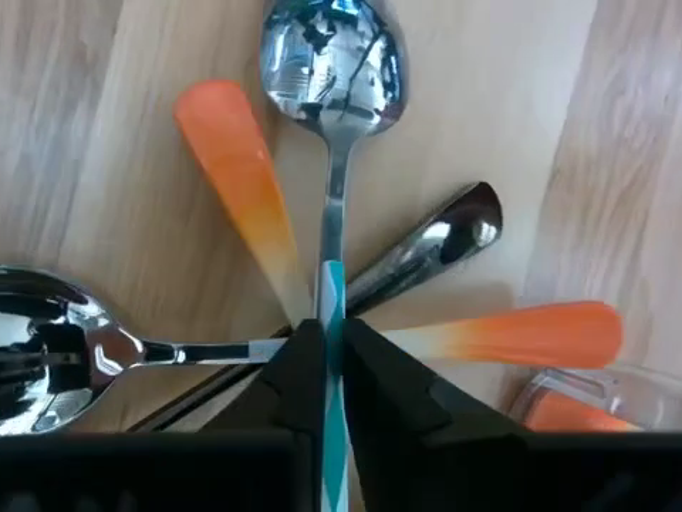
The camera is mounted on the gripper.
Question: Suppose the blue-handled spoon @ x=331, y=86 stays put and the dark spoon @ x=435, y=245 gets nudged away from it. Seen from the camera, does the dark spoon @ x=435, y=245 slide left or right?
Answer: Right

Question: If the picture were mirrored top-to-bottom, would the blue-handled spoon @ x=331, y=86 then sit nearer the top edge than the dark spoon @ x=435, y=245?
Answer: No

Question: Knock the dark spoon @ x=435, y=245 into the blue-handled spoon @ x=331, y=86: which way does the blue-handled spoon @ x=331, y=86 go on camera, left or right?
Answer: Left

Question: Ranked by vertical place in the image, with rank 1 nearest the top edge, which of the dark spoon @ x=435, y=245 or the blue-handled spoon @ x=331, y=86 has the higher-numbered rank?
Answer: The dark spoon

